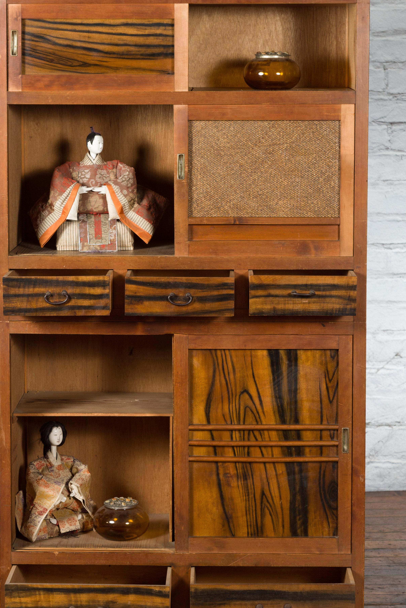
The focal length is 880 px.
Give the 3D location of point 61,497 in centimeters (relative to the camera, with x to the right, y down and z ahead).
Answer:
(-39, 53, 242)

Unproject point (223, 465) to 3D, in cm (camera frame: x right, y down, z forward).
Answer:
(5, 41, 227)

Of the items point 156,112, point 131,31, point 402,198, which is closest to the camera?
point 131,31

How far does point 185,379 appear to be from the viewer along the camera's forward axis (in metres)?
2.24

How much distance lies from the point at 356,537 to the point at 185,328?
2.25ft

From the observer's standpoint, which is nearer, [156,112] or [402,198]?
[156,112]

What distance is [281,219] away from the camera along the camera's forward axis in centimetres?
221

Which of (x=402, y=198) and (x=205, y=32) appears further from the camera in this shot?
(x=402, y=198)

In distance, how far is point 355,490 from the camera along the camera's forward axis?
227 cm

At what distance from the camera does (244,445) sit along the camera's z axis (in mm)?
2255

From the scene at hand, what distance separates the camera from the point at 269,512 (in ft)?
7.46

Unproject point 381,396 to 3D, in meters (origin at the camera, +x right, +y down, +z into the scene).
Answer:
(0.66, 0.34, 3.30)

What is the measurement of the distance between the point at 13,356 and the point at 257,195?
29.9 inches

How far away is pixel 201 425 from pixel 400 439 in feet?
4.28

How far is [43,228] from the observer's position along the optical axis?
231 centimetres

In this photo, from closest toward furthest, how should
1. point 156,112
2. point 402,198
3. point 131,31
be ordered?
point 131,31
point 156,112
point 402,198

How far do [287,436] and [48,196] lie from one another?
0.91 meters

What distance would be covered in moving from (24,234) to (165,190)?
0.44m

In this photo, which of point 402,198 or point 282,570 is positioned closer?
point 282,570

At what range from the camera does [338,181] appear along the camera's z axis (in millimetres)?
2200

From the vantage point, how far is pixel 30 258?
2204 mm

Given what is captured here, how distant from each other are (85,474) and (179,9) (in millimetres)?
1300

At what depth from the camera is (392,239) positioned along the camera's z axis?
322 centimetres
